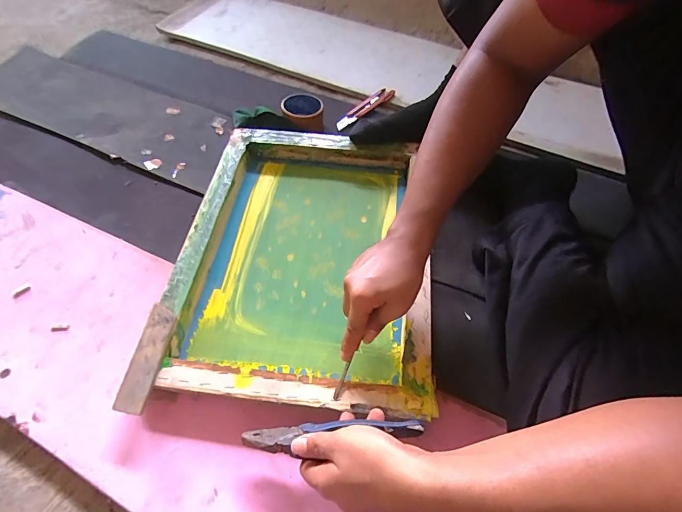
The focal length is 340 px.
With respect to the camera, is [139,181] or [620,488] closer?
[620,488]

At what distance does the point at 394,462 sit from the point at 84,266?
1.777 feet

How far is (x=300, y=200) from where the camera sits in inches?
24.22

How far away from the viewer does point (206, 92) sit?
774mm

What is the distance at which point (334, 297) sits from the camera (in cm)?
52.2

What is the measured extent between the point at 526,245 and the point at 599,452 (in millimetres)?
305

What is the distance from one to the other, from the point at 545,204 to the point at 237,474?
0.56 m

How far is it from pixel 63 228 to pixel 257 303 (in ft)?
1.21

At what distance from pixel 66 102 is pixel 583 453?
3.512 ft

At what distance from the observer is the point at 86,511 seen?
400 mm

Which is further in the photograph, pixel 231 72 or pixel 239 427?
pixel 231 72

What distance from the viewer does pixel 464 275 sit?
53.0cm

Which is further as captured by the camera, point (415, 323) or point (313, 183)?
point (313, 183)

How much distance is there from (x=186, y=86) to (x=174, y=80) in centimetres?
5.3

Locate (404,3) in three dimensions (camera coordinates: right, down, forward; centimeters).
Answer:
(18.2, -72.3, 98.3)

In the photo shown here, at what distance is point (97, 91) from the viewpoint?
2.624ft

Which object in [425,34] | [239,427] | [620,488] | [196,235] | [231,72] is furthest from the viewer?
[425,34]

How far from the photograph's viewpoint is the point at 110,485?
1.291 ft

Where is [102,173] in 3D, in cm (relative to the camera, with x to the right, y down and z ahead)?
(-45.0, -15.5, 64.8)

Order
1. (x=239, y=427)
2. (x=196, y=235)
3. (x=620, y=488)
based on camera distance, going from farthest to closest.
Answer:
1. (x=196, y=235)
2. (x=239, y=427)
3. (x=620, y=488)

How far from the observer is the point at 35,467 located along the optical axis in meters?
0.42

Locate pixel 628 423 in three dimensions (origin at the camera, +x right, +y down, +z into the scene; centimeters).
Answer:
(22.1, 12.9, 26.4)

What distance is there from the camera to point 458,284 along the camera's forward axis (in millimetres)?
523
